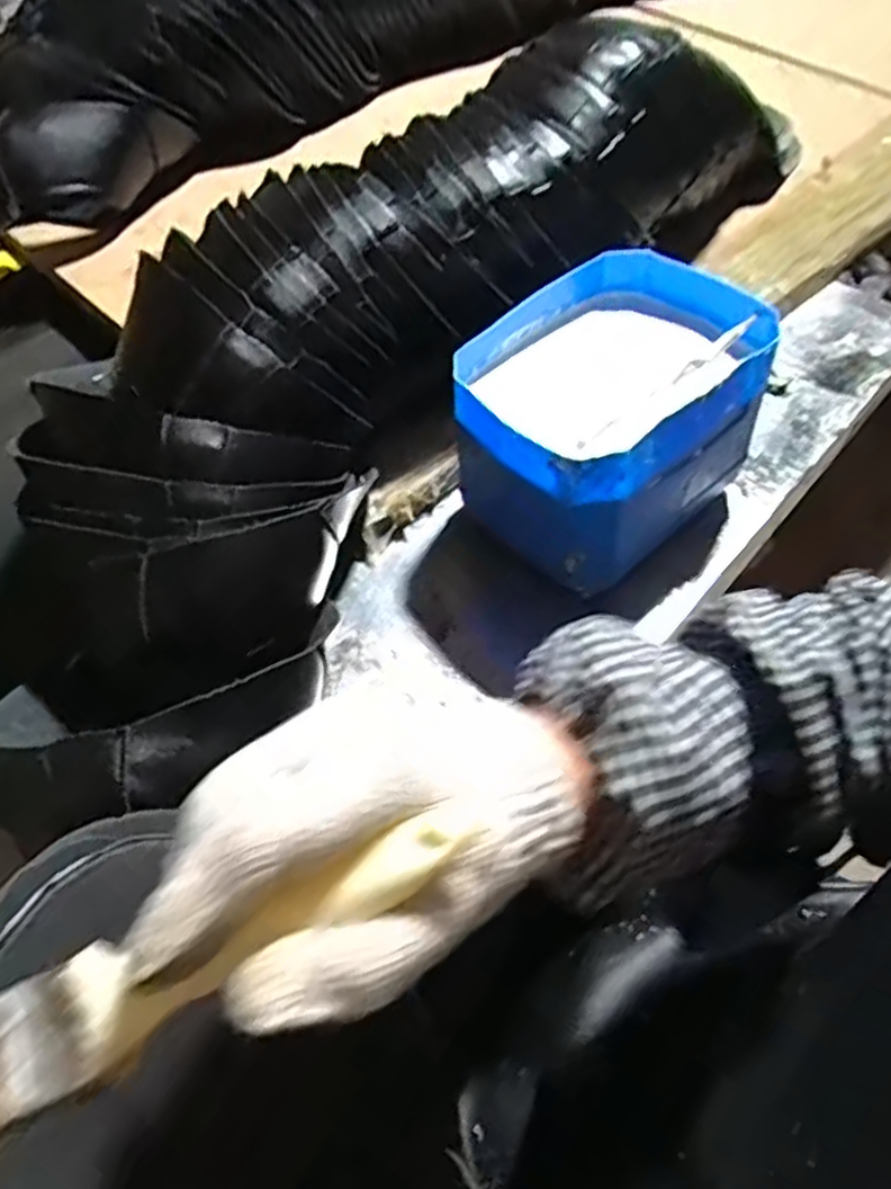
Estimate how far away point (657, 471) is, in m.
0.482
